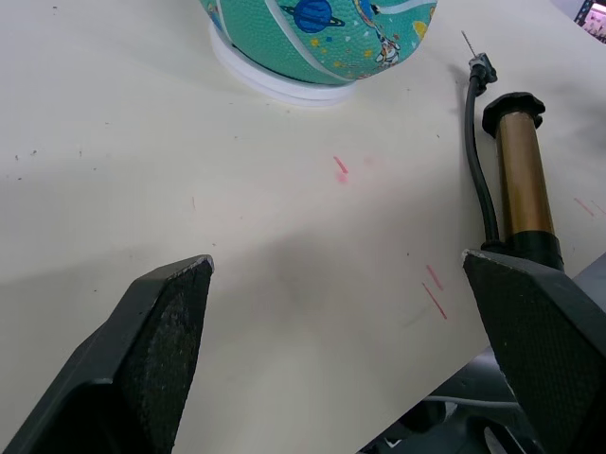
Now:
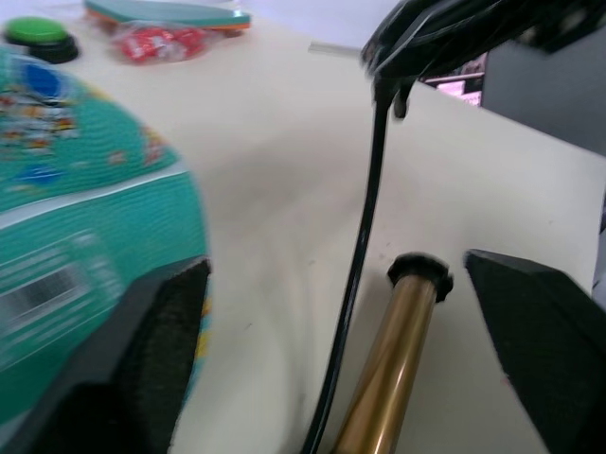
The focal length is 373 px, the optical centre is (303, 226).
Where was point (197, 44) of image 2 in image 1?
out of view
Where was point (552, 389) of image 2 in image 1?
on the gripper
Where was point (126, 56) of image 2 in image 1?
out of view
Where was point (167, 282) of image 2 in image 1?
on the gripper
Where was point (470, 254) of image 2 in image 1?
on the gripper
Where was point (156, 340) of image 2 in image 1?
on the gripper
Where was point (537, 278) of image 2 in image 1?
on the gripper
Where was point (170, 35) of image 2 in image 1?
out of view
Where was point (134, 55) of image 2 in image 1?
out of view
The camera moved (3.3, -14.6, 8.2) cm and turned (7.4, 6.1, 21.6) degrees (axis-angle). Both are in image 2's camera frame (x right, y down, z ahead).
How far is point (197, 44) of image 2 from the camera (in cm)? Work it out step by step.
Match in image 1: out of view, so can't triangulate
Depth ≈ 53.8 cm
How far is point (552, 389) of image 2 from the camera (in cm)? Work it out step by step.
Match in image 1: it moves with the camera, so can't triangulate
Depth ≈ 6.8 cm
